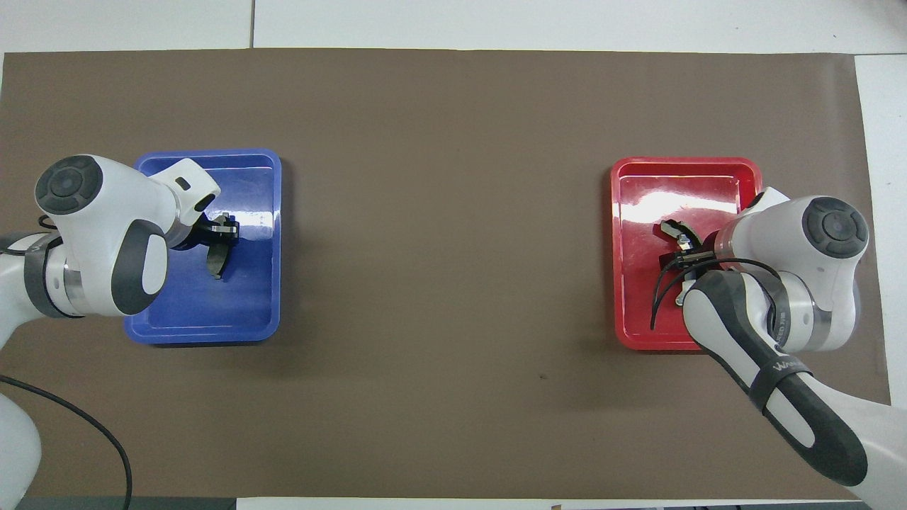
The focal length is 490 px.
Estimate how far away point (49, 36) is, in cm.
92.0
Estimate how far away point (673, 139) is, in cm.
88.2
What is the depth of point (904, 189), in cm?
87.5
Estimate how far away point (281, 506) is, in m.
0.812
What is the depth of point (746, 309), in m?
0.525
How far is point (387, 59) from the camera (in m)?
0.893
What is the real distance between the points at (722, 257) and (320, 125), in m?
0.693
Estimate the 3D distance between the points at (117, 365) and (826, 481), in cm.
122.1
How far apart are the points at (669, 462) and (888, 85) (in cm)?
79.7
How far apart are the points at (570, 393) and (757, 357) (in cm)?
38.6
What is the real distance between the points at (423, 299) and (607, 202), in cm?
37.2
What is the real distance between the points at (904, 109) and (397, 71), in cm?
92.9
